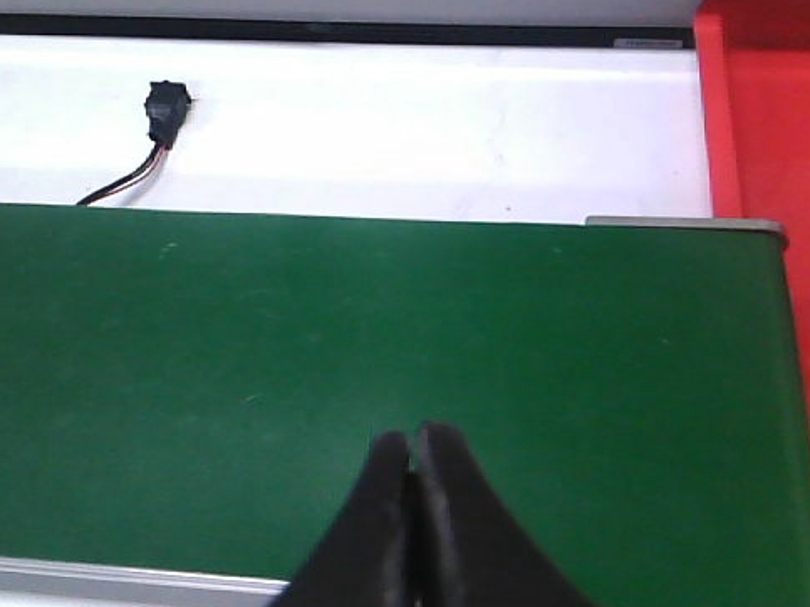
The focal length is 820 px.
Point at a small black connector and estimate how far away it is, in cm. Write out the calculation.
Position in the image: (170, 99)
Edge pixels: (154, 139), (175, 82)
Apparent span = √((175 − 154)² + (139 − 82)²) = 61 px
True span ≈ 3.6 cm
Depth = focal length × true span ÷ apparent span = 820 × 3.6 ÷ 61 = 48.4 cm
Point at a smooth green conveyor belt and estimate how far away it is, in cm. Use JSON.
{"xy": [118, 388], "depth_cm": 31.5}
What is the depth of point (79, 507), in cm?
29.2
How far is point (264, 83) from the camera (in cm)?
48.9
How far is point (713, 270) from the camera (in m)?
0.32
